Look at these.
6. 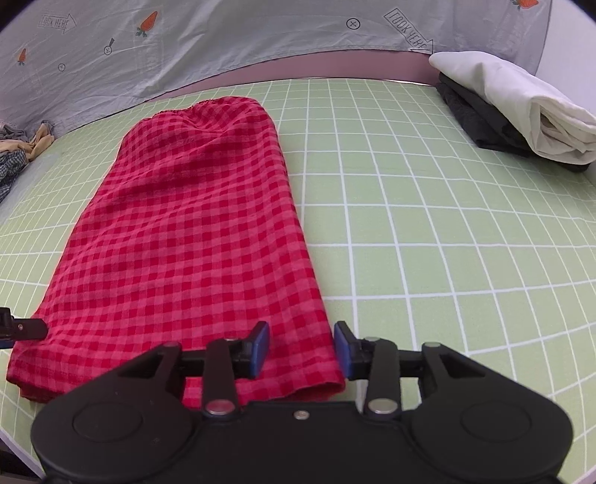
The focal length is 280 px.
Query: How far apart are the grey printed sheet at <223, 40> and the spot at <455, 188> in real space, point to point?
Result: 540 millimeters
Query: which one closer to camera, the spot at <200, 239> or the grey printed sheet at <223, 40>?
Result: the spot at <200, 239>
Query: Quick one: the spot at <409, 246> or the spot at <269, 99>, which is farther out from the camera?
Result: the spot at <269, 99>
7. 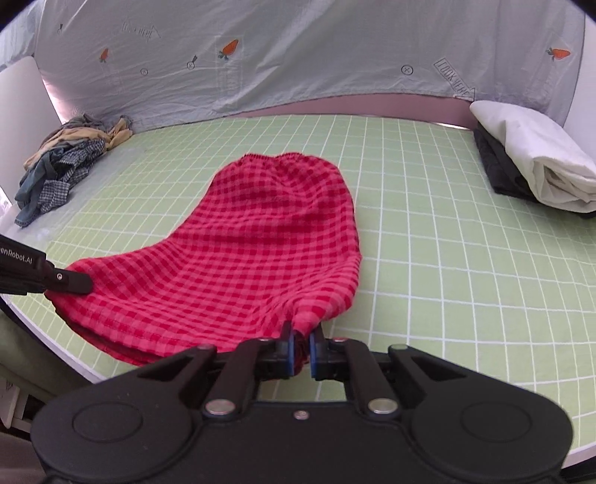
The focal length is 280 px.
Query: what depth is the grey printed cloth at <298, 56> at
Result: 533 millimeters
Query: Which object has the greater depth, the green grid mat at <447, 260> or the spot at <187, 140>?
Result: the spot at <187, 140>
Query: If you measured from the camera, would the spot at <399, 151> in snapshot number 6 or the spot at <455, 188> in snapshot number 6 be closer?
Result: the spot at <455, 188> in snapshot number 6
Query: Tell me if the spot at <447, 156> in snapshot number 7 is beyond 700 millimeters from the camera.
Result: no
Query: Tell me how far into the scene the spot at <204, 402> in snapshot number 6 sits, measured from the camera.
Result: 56 millimeters
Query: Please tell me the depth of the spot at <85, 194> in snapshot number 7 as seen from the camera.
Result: 538 millimeters
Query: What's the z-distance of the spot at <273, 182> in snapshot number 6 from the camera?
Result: 231 millimeters
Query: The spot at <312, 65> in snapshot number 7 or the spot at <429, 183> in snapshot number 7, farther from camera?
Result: the spot at <312, 65> in snapshot number 7
